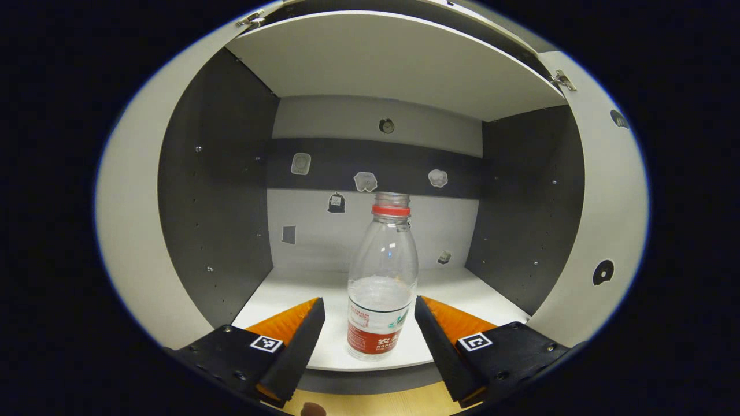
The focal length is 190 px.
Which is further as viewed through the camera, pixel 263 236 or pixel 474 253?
pixel 474 253

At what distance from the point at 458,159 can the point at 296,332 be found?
0.446m

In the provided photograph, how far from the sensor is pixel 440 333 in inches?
3.30

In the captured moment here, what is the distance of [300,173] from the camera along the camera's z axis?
34.5 centimetres

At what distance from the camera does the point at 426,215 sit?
15.64 inches

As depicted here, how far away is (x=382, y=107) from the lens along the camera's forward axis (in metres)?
0.337

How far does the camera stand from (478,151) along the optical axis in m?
0.383

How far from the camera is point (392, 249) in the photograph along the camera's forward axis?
132 millimetres

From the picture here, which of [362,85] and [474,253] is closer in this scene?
[362,85]

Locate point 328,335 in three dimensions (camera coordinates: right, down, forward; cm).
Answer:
(-5.8, 19.9, 19.9)

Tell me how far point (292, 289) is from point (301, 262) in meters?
0.089

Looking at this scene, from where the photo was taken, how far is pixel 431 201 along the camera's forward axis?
0.392 metres

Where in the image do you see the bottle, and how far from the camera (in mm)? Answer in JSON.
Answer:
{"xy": [383, 277], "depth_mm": 130}

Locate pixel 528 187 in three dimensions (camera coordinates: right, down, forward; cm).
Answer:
(29.3, -4.9, 24.6)

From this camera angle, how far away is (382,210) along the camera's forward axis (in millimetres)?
132

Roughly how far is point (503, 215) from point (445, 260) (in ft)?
0.640

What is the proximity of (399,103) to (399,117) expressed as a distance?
1.60 inches

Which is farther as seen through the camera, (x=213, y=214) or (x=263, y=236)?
(x=263, y=236)

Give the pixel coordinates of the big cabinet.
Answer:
[133,231]

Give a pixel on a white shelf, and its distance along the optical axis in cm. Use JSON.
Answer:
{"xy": [300, 289], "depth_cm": 31.1}
